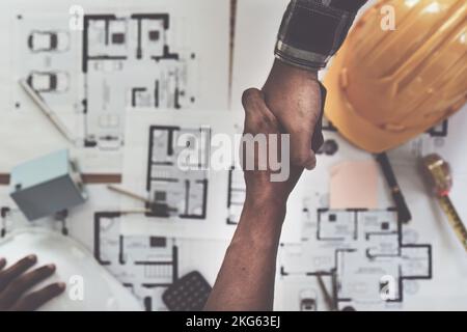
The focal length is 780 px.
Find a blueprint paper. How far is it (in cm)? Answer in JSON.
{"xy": [190, 187], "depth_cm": 129.4}
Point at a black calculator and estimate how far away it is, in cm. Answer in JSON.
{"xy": [187, 293], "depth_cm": 129.2}
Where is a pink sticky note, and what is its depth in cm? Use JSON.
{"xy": [354, 185], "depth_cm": 130.3}
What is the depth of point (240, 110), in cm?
125.2
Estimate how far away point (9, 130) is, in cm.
128.4
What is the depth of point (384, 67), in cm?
120.2
